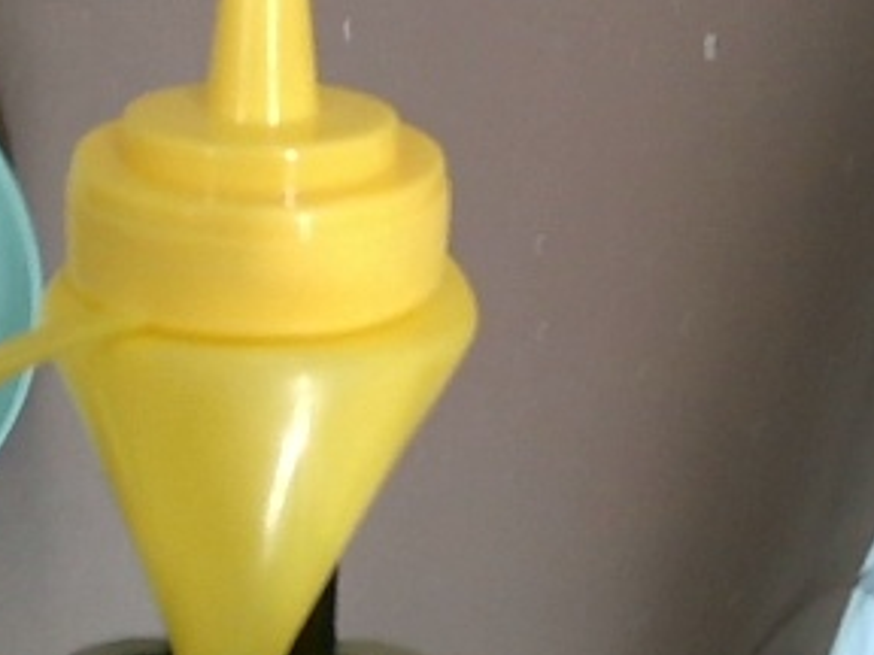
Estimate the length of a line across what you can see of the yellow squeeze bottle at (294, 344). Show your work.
Real span ≈ 4.1 cm
Edges: (80, 404), (472, 295)
Apparent span = √((472 - 80)² + (404 - 295)²) = 407 px
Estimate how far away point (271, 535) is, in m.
0.111
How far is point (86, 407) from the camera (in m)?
0.115
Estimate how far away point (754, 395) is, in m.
0.468
